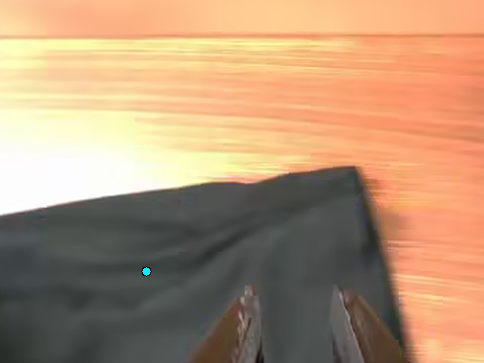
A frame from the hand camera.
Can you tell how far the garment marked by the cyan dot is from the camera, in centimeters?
36.2
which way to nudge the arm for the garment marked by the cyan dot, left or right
left
